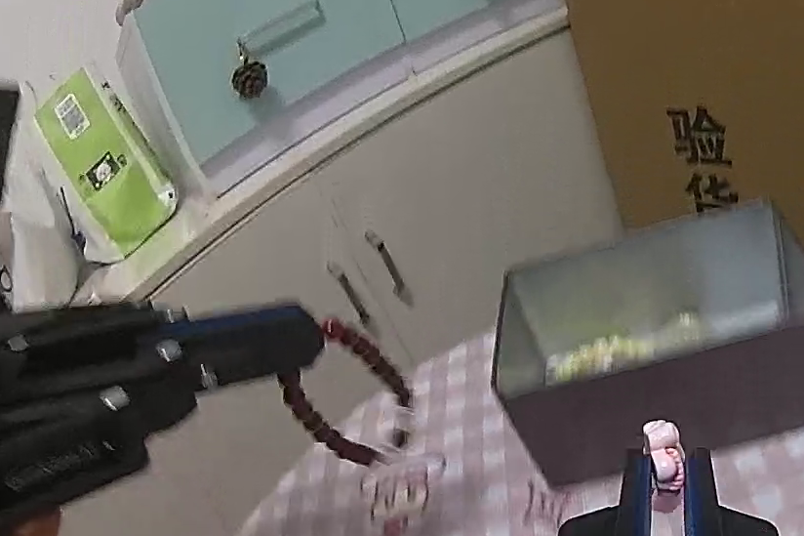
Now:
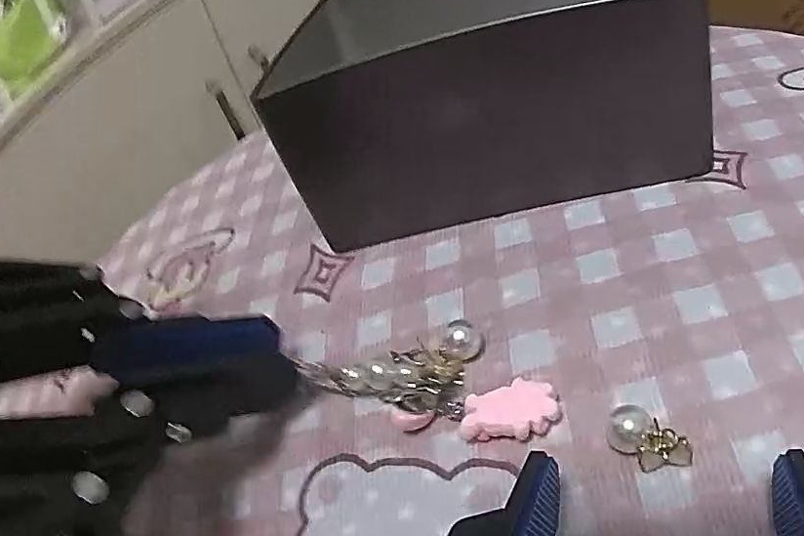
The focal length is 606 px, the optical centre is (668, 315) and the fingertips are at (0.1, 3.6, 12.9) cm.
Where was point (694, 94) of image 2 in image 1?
out of view
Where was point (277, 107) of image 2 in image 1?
[518, 402]
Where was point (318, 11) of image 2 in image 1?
[508, 292]
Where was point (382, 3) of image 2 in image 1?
[558, 286]
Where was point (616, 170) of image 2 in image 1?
[768, 421]
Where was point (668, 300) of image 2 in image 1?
out of view
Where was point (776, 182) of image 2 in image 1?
out of view
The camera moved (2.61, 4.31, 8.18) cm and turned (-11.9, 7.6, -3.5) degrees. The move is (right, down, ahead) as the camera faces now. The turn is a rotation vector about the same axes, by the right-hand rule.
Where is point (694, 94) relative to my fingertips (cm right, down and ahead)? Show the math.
Match in image 1: out of view, so can't triangulate
Depth ≈ 17.9 cm
Right of the camera ≈ 0.8 cm
Down from the camera ≈ -6.8 cm
From the fingertips = (right, down, depth) - fingertips = (0.8, -6.8, 17.9) - (0.1, 3.6, 12.9) = (0.7, -10.4, 5.0) cm
Is that point where the fingertips would close? no
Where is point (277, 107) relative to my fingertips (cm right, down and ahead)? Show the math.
Match in image 1: (518, 402)
Lens distortion: too large to triangulate
Depth ≈ 14.7 cm
Right of the camera ≈ -11.8 cm
Down from the camera ≈ -6.3 cm
From the fingertips = (right, down, depth) - fingertips = (-11.8, -6.3, 14.7) - (0.1, 3.6, 12.9) = (-11.9, -9.9, 1.8) cm
Is that point where the fingertips would close? no
